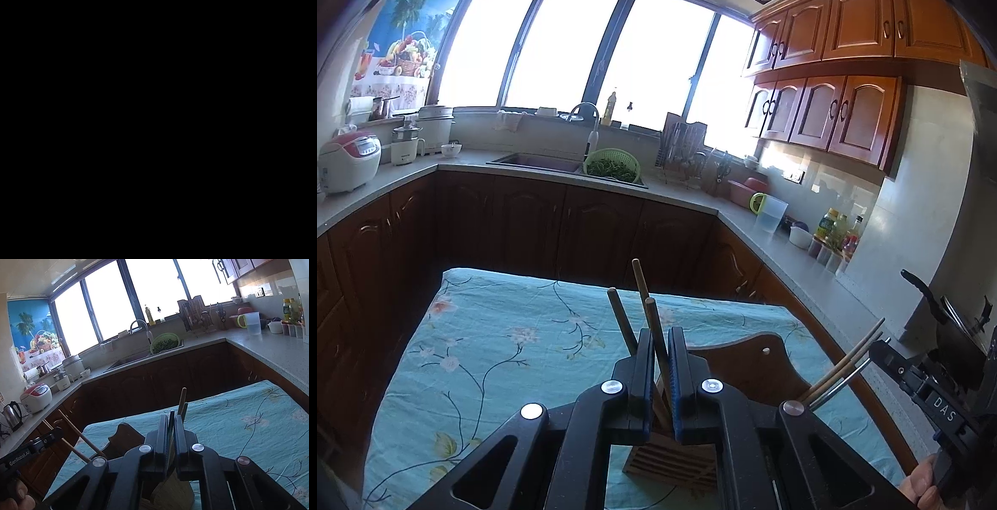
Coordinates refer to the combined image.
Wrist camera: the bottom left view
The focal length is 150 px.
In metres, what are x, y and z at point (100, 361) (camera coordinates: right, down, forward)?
(-0.735, -0.298, 1.914)

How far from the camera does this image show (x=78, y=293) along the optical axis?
1731 millimetres

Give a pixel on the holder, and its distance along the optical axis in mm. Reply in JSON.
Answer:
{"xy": [173, 498], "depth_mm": 154}

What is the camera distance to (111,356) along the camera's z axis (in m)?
1.850

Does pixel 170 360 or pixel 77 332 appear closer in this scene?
pixel 170 360

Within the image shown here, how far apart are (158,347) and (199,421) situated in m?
1.146

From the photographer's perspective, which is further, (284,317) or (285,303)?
(284,317)

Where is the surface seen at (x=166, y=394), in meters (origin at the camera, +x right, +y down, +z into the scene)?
(0.113, 0.092, 1.339)

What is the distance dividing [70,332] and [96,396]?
1.306 m

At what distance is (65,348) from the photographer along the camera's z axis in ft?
6.747

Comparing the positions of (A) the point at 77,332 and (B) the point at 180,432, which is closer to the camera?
(B) the point at 180,432

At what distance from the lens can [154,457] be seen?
0.077 m

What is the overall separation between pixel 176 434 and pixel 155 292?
1.923 meters

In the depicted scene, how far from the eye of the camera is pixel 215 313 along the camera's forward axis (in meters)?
1.323

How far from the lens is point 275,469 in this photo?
0.595 feet

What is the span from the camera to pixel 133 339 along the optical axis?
171.7cm

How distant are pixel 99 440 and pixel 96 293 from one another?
2022mm

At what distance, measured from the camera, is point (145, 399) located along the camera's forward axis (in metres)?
1.391
